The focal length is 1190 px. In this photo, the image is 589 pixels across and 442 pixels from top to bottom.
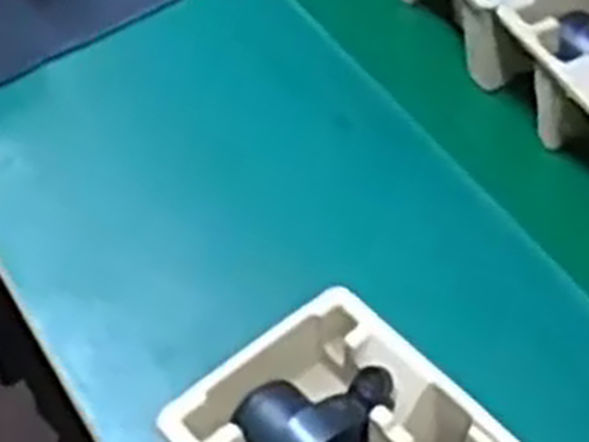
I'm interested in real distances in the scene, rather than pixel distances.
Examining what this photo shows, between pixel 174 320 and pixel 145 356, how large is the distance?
0.047 meters

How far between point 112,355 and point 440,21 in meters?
0.431

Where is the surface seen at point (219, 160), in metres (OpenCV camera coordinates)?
(-0.063, -0.052, 1.018)

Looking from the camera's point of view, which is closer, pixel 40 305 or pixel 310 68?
pixel 40 305

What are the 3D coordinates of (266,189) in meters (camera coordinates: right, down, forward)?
(-0.023, -0.027, 0.999)

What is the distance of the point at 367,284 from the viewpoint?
3.165 ft

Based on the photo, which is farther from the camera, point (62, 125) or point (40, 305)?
point (62, 125)

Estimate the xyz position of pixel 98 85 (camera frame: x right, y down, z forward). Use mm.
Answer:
(-173, -121, 1066)

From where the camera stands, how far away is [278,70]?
1045 millimetres

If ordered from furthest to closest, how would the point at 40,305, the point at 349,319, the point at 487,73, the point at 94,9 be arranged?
the point at 94,9 > the point at 487,73 > the point at 40,305 > the point at 349,319

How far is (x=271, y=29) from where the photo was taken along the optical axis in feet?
3.484

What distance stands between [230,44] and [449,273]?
0.965 ft

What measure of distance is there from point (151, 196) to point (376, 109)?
0.203 m

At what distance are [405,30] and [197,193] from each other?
9.49 inches

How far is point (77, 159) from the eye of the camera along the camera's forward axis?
101.9 centimetres

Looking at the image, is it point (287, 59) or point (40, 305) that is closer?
point (40, 305)

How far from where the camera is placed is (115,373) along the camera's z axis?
86.1 centimetres

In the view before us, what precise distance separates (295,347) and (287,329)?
0.018 meters

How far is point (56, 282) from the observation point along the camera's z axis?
0.917 m

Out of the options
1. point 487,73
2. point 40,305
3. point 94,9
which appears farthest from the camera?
point 94,9

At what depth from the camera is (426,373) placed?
696 millimetres

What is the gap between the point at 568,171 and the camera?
0.952m

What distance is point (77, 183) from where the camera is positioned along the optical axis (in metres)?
1.002
